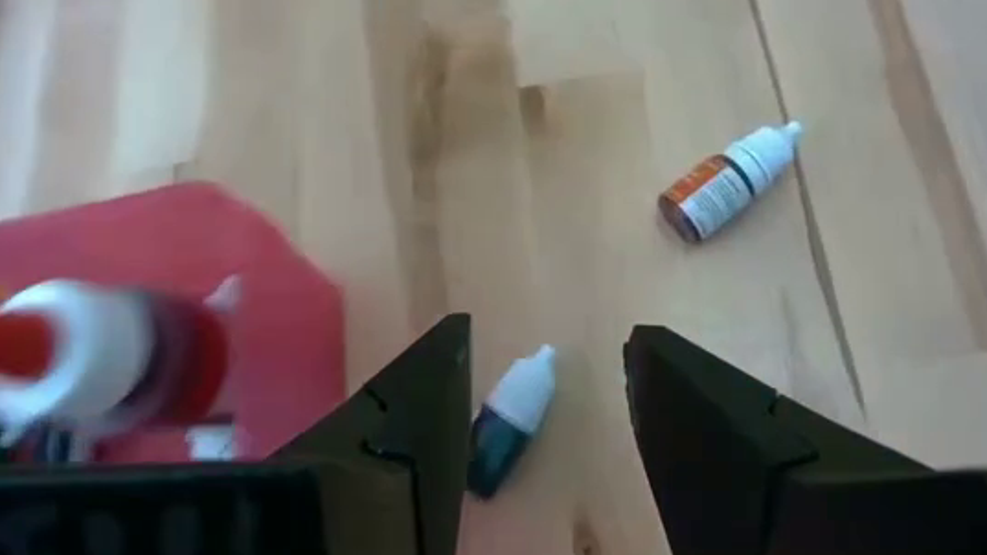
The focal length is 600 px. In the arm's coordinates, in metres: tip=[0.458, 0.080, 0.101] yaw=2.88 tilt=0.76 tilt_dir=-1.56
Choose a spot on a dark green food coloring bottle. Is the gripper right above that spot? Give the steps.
Dark green food coloring bottle: at (510, 421)
Going straight down, the gripper lands at: (601, 396)
Offset right in the picture ≈ -0.027 m
Offset up in the picture ≈ -0.008 m
Picture right, in the arm's axes = (cos(yaw), sin(yaw)) = (cos(2.88), sin(2.88)) = (-0.966, 0.259)
Picture up, in the arm's axes = (-sin(yaw), cos(yaw)) = (-0.259, -0.966)
Move = offset right × picture right + offset up × picture up = -0.027 × (-0.966, 0.259) + (-0.008) × (-0.259, -0.966) = (0.028, 0.001) m
New position = tip + move = (0.458, 0.080) + (0.028, 0.001) = (0.486, 0.081) m
Distance to move = √(0.028² + 0.001²) = 0.028 m
Lined up (within 0.02 m)? 0.028 ≥ 0.02, so no
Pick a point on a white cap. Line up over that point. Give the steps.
White cap: at (760, 155)
Going straight down, the gripper lands at: (601, 396)
Offset right in the picture ≈ 0.054 m
Offset up in the picture ≈ 0.066 m
Picture right, in the arm's axes = (cos(yaw), sin(yaw)) = (cos(2.88), sin(2.88)) = (-0.966, 0.259)
Picture up, in the arm's axes = (-sin(yaw), cos(yaw)) = (-0.259, -0.966)
Move = offset right × picture right + offset up × picture up = 0.054 × (-0.966, 0.259) + 0.066 × (-0.259, -0.966) = (-0.069, -0.050) m
New position = tip + move = (0.458, 0.080) + (-0.069, -0.050) = (0.389, 0.030) m
Distance to move = √((-0.069)² + (-0.050)²) = 0.085 m
Already lined up (within 0.02 m)? 0.085 ≥ 0.02, so no
